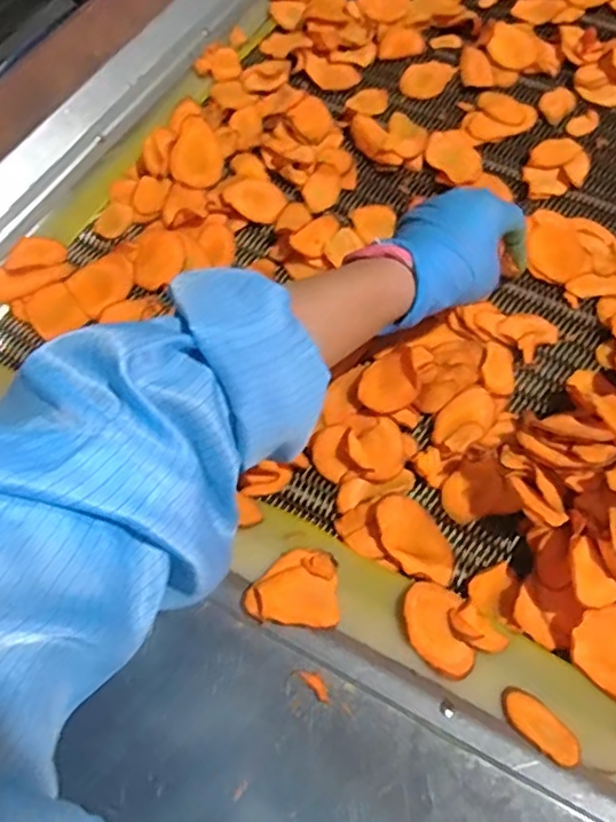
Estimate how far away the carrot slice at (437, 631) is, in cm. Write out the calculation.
Opposite edges: (426, 582), (450, 679)
Actual size ~ 6.0 cm
Size in the image = sqrt((450 - 426)**2 + (679 - 582)**2) = 100 px
Focal length ~ 640 px
Distance from the camera = focal length * actual size / size in the image = 640 * 6.0 / 100 = 38.4 cm
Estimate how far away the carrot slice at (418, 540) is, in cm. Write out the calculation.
Opposite edges: (385, 496), (447, 586)
Actual size ~ 7.2 cm
Size in the image = sqrt((447 - 385)**2 + (586 - 496)**2) = 109 px
Distance from the camera = focal length * actual size / size in the image = 640 * 7.2 / 109 = 42.3 cm
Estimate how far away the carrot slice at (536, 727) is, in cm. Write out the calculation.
Opposite edges: (502, 691), (579, 764)
Actual size ~ 5.8 cm
Size in the image = sqrt((579 - 502)**2 + (764 - 691)**2) = 106 px
Distance from the camera = focal length * actual size / size in the image = 640 * 5.8 / 106 = 35.0 cm
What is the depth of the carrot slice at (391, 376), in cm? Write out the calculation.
Opposite edges: (389, 349), (389, 415)
Actual size ~ 4.7 cm
Size in the image = 415 - 349 = 66 px
Distance from the camera = focal length * actual size / size in the image = 640 * 4.7 / 66 = 45.6 cm
